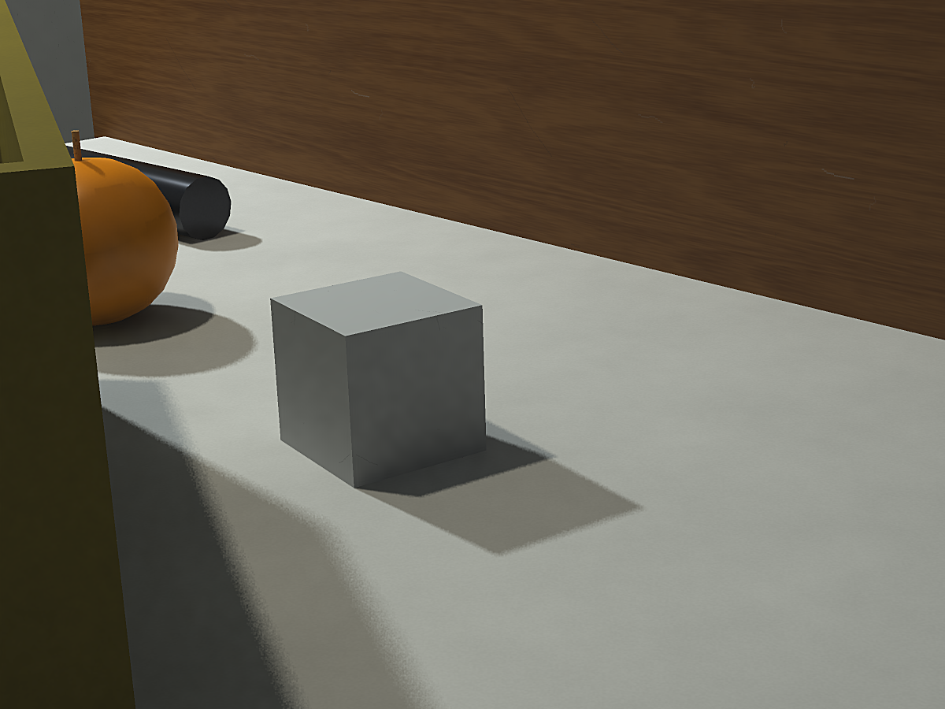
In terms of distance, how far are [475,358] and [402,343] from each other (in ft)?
0.079

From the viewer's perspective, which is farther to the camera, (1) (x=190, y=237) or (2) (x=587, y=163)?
(1) (x=190, y=237)

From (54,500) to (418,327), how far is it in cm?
17.9

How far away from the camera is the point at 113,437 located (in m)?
0.452

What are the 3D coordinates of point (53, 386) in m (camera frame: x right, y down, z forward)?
(-0.063, 0.005, 0.237)

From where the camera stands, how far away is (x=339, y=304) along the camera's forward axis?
425 mm

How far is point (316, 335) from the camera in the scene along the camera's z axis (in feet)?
1.355

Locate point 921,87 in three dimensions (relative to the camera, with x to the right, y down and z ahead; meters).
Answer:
(0.141, -0.084, 0.496)

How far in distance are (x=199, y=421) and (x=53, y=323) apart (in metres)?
0.230

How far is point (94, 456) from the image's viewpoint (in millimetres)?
243

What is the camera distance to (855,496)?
0.399 m

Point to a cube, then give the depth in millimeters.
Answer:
(379, 376), 409 millimeters

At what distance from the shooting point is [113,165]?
539mm

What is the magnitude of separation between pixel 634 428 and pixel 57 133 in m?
0.232

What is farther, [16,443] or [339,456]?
[339,456]

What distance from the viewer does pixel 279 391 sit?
0.440m

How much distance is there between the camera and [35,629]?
9.77 inches

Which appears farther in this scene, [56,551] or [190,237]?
[190,237]
